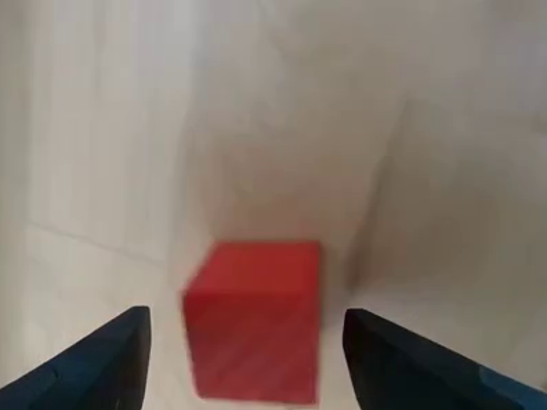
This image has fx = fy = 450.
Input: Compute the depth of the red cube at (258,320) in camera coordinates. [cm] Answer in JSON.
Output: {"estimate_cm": 9.2}
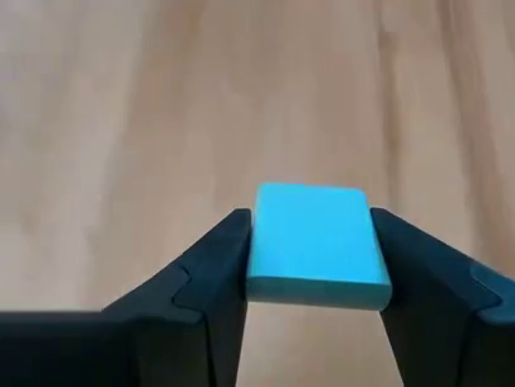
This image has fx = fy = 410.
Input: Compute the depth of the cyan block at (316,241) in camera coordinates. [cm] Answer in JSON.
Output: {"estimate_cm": 9.1}
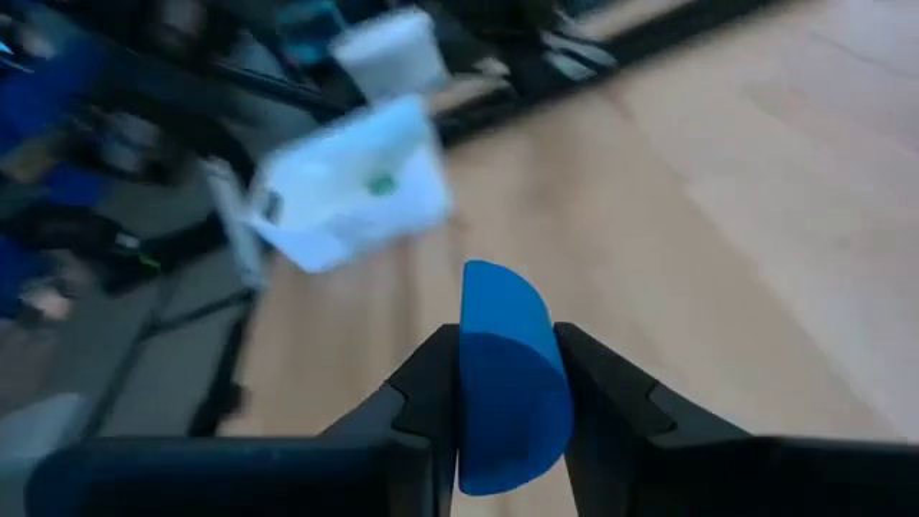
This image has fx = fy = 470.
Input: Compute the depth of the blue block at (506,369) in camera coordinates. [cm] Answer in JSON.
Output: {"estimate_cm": 7.7}
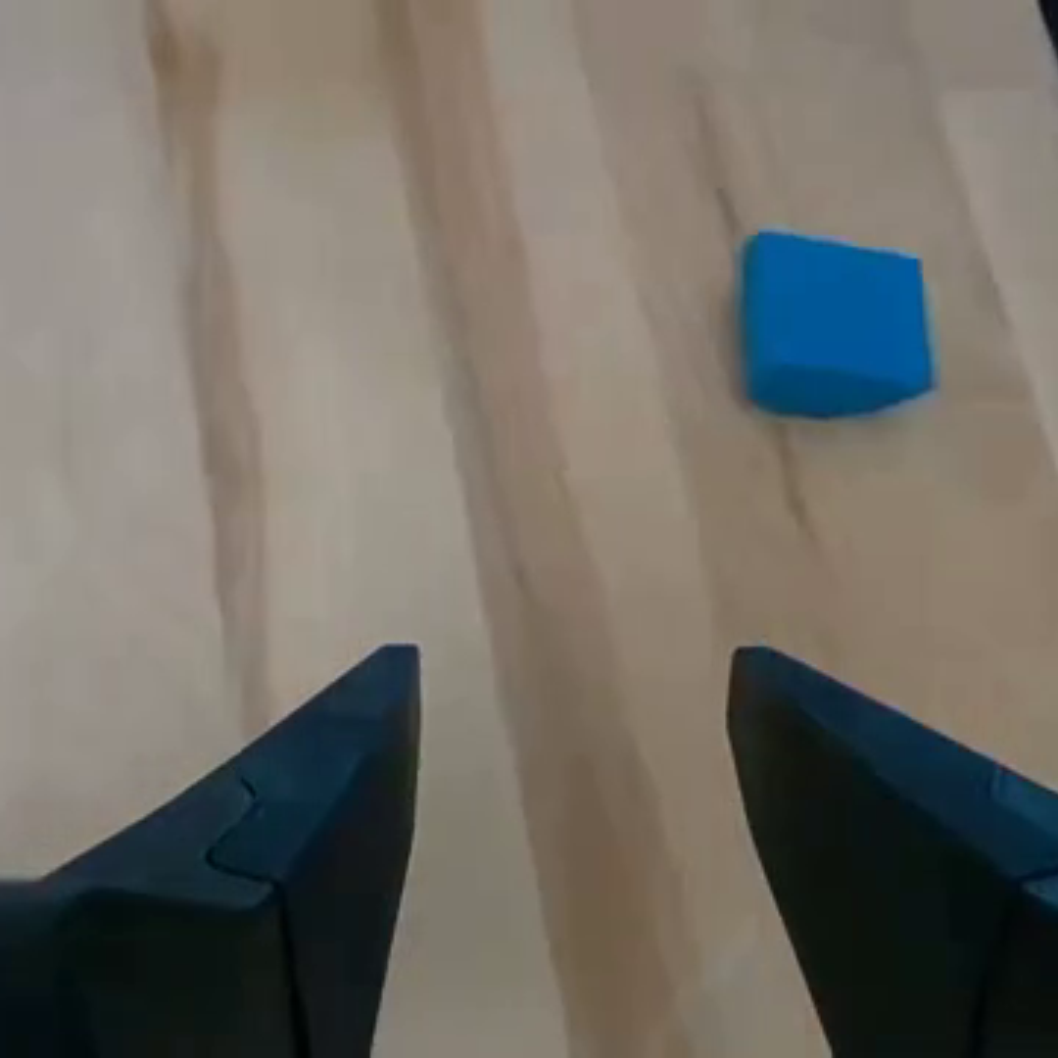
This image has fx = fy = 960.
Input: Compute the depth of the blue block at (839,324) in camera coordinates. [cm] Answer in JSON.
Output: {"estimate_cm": 18.7}
